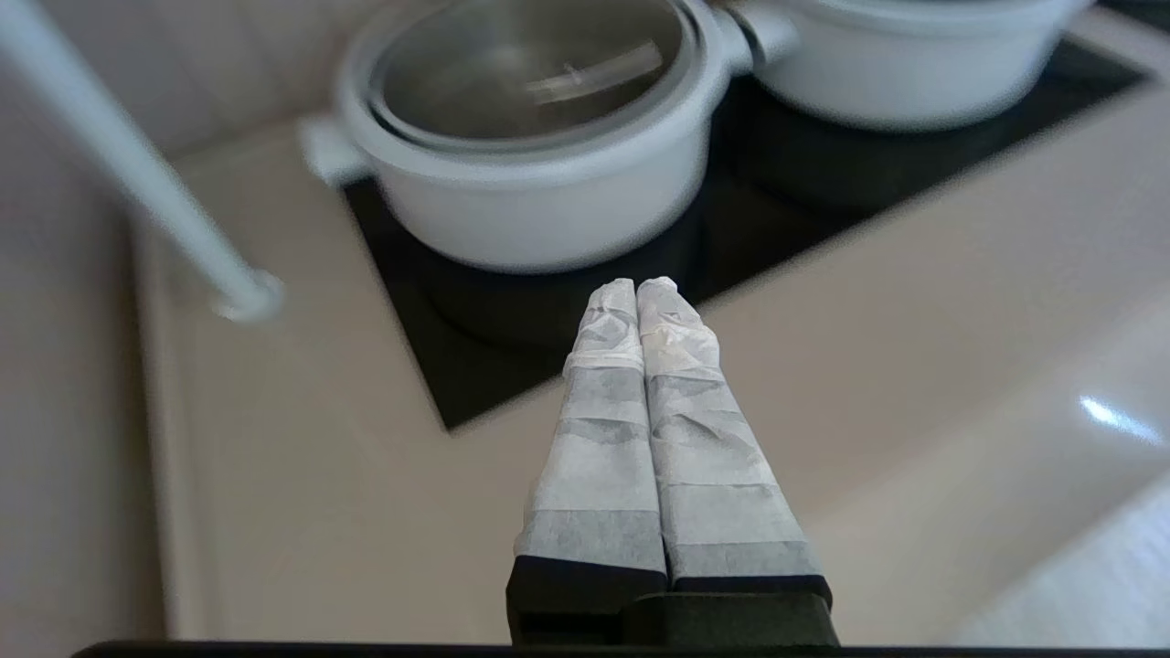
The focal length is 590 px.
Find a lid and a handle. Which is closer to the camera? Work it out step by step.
Lid: at (514, 74), depth ≈ 63.7 cm
Handle: at (761, 37), depth ≈ 55.0 cm
Comparison: 55.0 < 63.7
Closer: handle
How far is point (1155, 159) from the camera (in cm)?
55.8
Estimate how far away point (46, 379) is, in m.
0.40
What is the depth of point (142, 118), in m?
0.59
